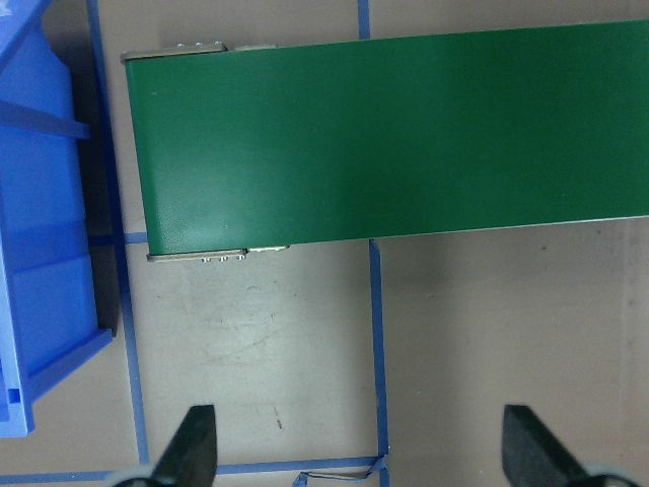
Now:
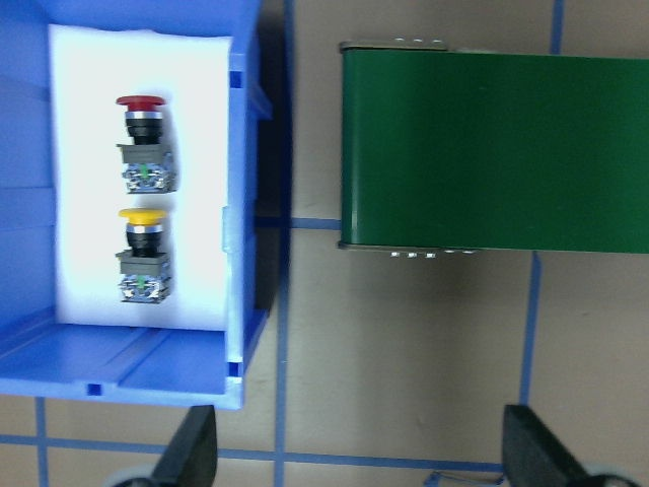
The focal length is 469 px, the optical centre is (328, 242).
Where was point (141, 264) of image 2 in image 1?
out of view
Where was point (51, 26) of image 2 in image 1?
out of view
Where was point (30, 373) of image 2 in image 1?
out of view
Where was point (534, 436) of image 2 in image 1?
on the gripper
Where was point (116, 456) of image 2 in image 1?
out of view
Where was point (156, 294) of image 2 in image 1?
out of view
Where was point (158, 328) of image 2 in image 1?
out of view
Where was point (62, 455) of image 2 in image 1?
out of view
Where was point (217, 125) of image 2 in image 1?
out of view
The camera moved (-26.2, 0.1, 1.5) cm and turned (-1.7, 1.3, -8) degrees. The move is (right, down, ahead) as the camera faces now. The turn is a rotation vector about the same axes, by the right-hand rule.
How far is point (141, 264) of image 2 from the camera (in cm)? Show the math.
In image 1: out of view, so can't triangulate
Depth ≈ 39.7 cm
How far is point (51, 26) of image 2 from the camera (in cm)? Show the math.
In image 1: out of view, so can't triangulate
Depth ≈ 39.6 cm
